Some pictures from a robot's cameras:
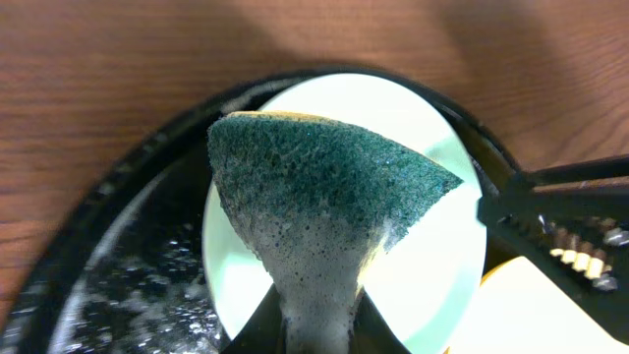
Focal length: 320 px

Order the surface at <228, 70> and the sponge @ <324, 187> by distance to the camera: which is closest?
the sponge @ <324, 187>

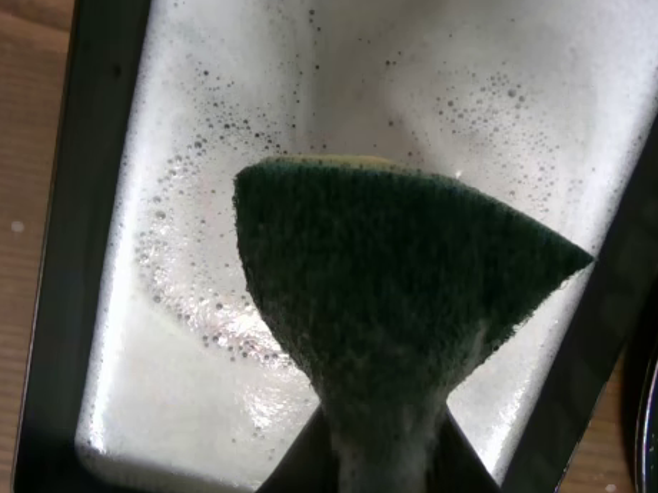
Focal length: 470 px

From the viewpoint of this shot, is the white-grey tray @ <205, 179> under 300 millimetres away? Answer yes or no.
yes

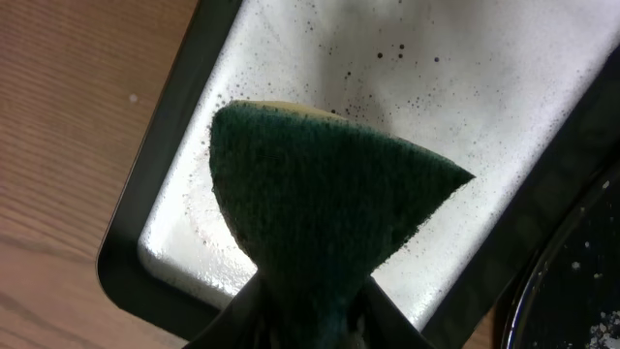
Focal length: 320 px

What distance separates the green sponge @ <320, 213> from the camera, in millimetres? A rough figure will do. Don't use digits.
seventy millimetres

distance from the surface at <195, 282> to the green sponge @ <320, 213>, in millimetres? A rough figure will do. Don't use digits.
one hundred fifty-three millimetres

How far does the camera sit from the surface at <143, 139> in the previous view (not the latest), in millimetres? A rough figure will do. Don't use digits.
one hundred seventy-three millimetres

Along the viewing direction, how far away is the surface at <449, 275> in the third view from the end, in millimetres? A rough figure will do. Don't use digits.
two hundred twenty-four millimetres

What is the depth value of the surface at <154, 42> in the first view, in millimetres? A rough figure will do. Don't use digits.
one hundred seventy-five millimetres

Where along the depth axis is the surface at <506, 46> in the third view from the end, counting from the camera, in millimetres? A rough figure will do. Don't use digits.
two hundred eighty-nine millimetres

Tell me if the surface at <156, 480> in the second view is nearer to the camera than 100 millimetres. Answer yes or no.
no

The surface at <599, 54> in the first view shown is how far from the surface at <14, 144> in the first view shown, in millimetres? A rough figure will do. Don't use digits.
five hundred eight millimetres

